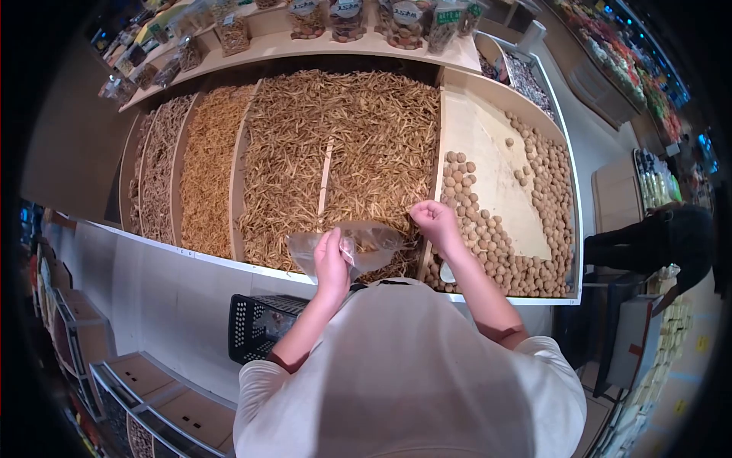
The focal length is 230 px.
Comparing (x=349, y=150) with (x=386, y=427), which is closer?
(x=386, y=427)

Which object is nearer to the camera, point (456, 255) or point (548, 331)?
point (456, 255)

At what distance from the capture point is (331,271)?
401 mm

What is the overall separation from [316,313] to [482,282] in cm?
32.7

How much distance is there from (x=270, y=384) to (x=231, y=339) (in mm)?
934

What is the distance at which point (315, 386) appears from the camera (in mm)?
233

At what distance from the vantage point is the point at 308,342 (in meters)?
0.40

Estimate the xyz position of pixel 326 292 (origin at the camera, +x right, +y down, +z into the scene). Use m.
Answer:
(-0.087, 0.095, 0.406)

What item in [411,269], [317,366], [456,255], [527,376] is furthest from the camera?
[411,269]

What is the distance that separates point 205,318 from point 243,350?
0.80 m

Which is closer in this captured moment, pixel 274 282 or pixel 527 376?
pixel 527 376

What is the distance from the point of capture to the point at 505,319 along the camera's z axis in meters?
0.40

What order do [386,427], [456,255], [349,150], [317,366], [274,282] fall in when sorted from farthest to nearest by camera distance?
[274,282], [349,150], [456,255], [317,366], [386,427]

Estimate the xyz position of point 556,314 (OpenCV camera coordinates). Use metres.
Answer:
(1.461, 0.601, 1.386)

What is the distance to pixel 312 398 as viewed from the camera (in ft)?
0.71

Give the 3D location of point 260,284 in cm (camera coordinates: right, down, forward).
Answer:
(-75.9, 29.9, 140.8)

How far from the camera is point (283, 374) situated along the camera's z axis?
33.1cm

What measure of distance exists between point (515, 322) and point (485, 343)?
0.18m

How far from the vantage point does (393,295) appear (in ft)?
1.43

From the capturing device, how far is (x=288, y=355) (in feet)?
1.28

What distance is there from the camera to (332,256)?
15.81 inches

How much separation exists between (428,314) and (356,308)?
4.94 inches

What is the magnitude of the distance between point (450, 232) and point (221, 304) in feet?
6.01
